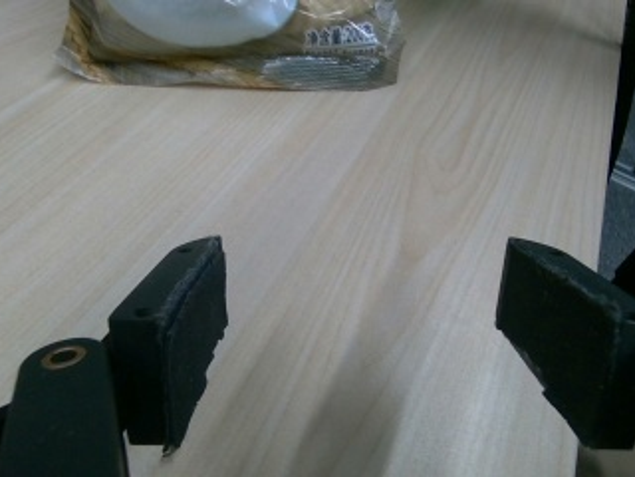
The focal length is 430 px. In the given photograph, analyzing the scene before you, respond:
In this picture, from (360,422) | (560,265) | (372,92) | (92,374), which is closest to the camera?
(92,374)

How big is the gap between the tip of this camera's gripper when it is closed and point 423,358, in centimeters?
4.4

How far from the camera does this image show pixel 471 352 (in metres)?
0.140

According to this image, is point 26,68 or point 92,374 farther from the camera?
point 26,68

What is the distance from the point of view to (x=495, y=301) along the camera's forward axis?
0.152 meters

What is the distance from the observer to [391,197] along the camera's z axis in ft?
0.561

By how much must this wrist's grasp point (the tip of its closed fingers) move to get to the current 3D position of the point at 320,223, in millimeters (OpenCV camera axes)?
(-11, -13, 46)

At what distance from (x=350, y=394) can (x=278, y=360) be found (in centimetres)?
2.3

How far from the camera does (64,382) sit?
60 millimetres

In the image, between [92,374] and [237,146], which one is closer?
[92,374]

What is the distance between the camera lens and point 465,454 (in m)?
0.123

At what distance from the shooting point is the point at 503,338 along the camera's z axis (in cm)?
14.4

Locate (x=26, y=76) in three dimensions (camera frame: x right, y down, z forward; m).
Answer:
(-0.118, -0.066, 0.176)

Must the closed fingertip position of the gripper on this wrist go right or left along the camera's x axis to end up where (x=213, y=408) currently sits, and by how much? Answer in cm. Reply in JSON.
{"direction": "left", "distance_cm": 4.1}

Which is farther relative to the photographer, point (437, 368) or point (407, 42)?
point (407, 42)

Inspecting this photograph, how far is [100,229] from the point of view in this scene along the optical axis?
144 millimetres

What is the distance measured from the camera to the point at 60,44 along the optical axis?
7.45 inches

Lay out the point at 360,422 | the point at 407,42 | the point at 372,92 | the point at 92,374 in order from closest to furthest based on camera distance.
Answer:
1. the point at 92,374
2. the point at 360,422
3. the point at 372,92
4. the point at 407,42

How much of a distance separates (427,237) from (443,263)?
0.039 feet

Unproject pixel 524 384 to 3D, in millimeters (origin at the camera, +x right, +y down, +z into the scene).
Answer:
(67, 47, 137)

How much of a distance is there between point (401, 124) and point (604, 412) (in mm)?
150

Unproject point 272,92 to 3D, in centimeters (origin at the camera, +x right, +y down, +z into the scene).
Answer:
(-2.0, -6.5, 19.3)

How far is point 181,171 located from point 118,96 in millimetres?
48

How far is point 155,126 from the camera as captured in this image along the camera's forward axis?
172 mm

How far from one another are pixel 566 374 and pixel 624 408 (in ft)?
0.033

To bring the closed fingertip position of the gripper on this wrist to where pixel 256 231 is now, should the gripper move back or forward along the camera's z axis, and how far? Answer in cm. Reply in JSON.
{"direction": "forward", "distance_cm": 3.9}

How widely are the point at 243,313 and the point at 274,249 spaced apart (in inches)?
1.02
